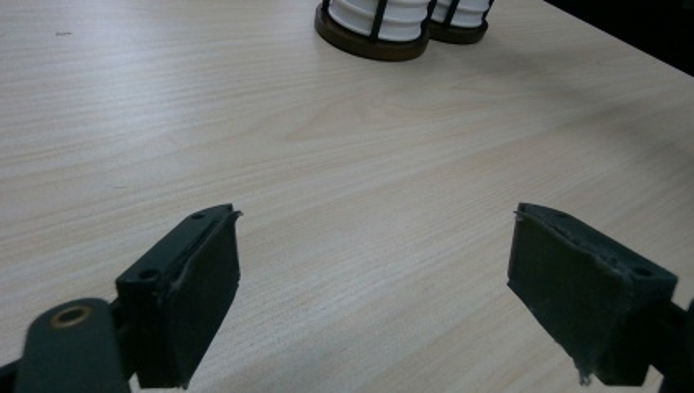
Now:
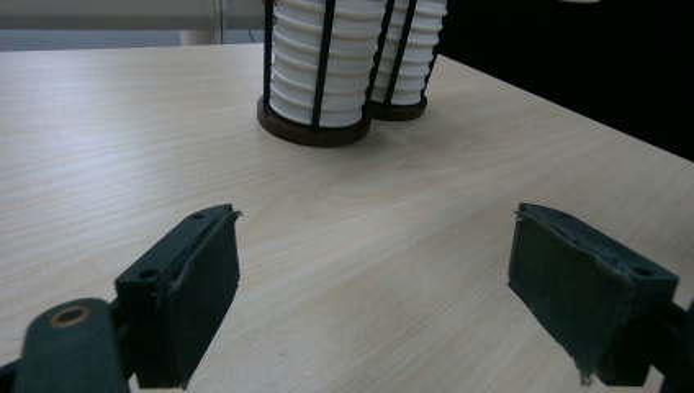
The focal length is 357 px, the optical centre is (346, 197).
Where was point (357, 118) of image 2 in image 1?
[416, 34]
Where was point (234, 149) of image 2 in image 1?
[293, 53]
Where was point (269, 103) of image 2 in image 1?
[328, 11]
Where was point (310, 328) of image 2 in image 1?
[366, 213]
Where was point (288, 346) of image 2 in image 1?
[347, 224]
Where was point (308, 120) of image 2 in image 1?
[367, 30]
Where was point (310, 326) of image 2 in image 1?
[366, 212]
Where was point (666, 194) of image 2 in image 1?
out of view
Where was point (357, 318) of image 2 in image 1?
[409, 211]
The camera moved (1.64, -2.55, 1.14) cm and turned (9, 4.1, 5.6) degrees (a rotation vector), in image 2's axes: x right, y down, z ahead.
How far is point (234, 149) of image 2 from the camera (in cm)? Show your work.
In image 1: (293, 53)
Lens distortion: small
Without the rotation = (293, 53) rotated by (-9, -4.1, -5.6) degrees = (259, 120)
Shift in y = 120 - 149 = -29 px
Pixels from centre = 120 - 197 = -77 px
Depth = (focal length · move down - pixels from centre · move ahead) / shift = (357 · (-2.55) - (-77) · 1.14) / (-29) = (-910.35 - (-87.78)) / (-29) = -822.57 / (-29) = 28.4 cm
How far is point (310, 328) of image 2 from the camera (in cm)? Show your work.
In image 1: (366, 213)
Lens distortion: small
Without the rotation = (366, 213) rotated by (-9, -4.1, -5.6) degrees = (345, 269)
Shift in y = 269 - 328 = -59 px
Pixels from centre = 269 - 197 = 72 px
Depth = (focal length · move down - pixels from centre · move ahead) / shift = (357 · (-2.55) - 72 · 1.14) / (-59) = (-910.35 - 82.08) / (-59) = -992.43 / (-59) = 16.8 cm
